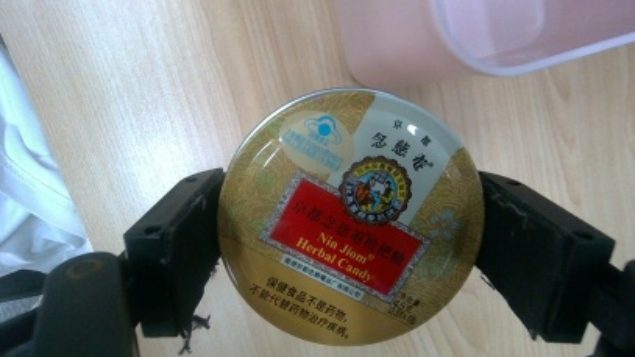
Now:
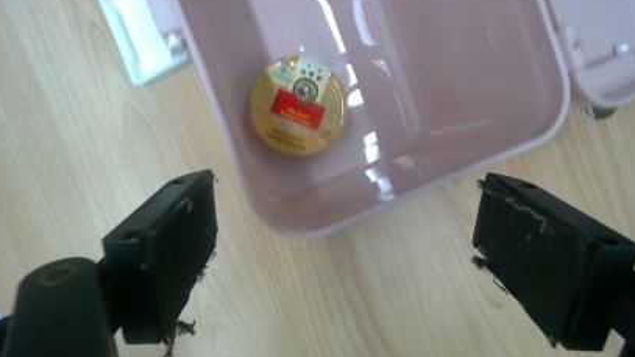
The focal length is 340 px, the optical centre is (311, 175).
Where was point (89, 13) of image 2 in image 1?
out of view
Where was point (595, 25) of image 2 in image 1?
out of view
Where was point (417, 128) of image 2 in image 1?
[536, 26]
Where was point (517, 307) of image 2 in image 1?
hidden
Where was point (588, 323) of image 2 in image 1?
on the gripper
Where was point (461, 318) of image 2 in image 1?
hidden
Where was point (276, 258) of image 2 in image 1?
hidden
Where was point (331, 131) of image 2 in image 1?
moved
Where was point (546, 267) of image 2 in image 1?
on the gripper
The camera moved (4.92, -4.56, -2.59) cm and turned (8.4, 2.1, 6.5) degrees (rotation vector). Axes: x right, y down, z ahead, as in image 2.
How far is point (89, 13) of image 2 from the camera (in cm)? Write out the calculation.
Same point in image 1: out of view, so can't triangulate
Depth by eye ≈ 23.6 cm
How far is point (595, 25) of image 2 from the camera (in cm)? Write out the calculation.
Same point in image 1: out of view, so can't triangulate
Depth by eye ≈ 16.0 cm
